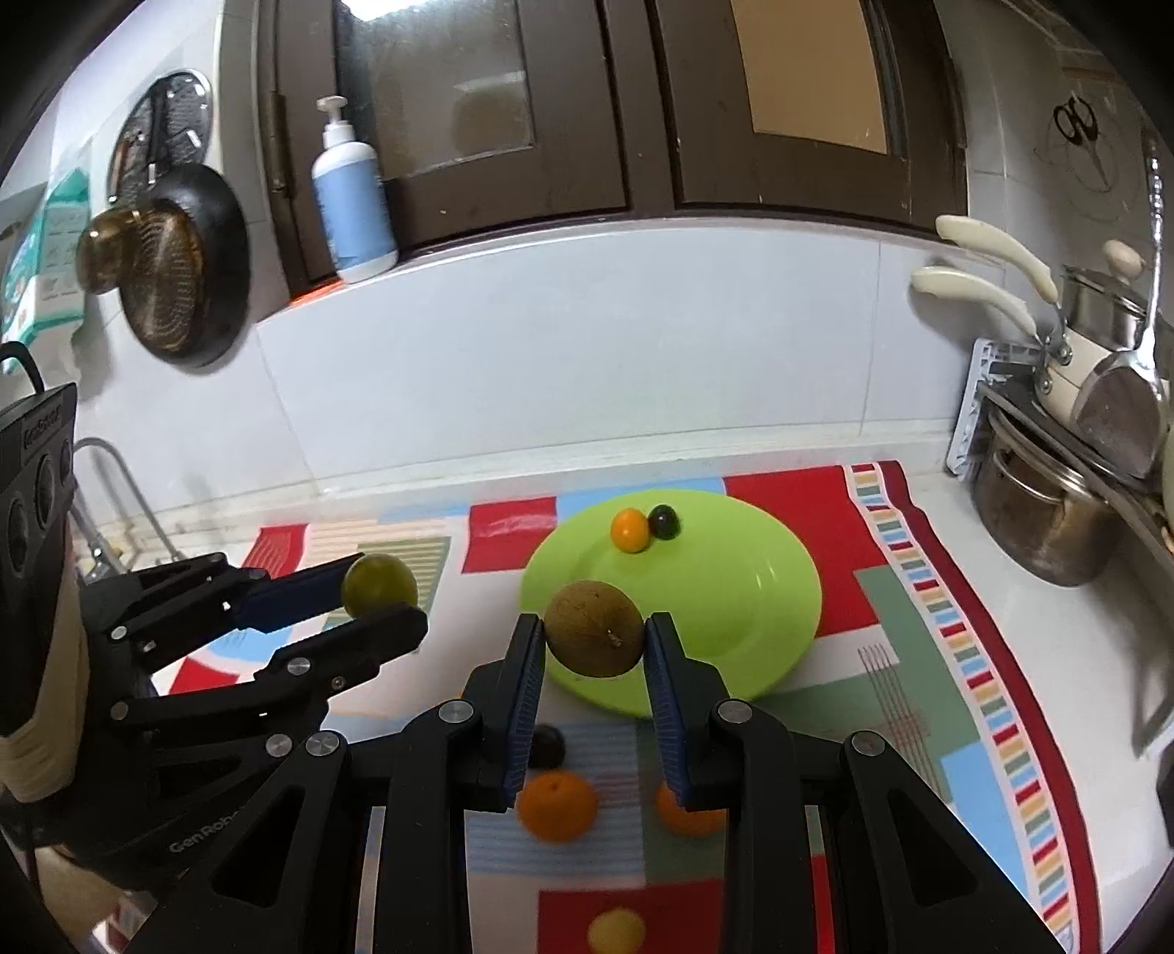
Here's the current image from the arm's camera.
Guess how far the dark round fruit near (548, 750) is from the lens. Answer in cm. 22.3 cm
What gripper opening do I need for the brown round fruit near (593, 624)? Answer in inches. 1.0 in
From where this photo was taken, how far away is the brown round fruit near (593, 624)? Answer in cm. 11.2 cm
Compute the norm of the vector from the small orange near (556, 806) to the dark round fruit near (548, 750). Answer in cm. 4.0 cm
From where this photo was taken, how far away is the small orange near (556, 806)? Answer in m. 0.186 m
